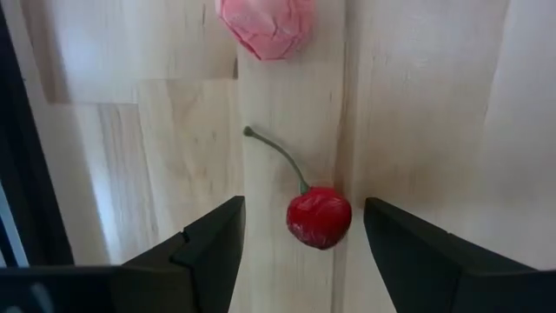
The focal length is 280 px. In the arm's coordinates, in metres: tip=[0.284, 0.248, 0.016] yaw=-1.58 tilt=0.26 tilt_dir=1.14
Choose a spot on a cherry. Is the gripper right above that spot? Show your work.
Cherry: at (319, 216)
Where the gripper would land: (306, 208)
Gap right in the image ~ 0.005 m
Gap up in the image ~ 0.000 m
Image right, in the arm's axes = (cos(yaw), sin(yaw)) = (cos(-1.58), sin(-1.58)) = (-0.009, -1.000)
Image up, in the arm's axes = (-sin(yaw), cos(yaw)) = (1.000, -0.009)
Move = gap right * image right + gap up * image up = 0.005 * (-0.009, -1.000) + 0.000 * (1.000, -0.009) = (0.000, -0.005) m
New position = tip + move = (0.284, 0.248) + (0.000, -0.005) = (0.284, 0.243) m
Length of the move = sqrt(0.000**2 + (-0.005)**2) = 0.005 m
Lined up (within 0.02 m)? 0.005 < 0.02, so yes
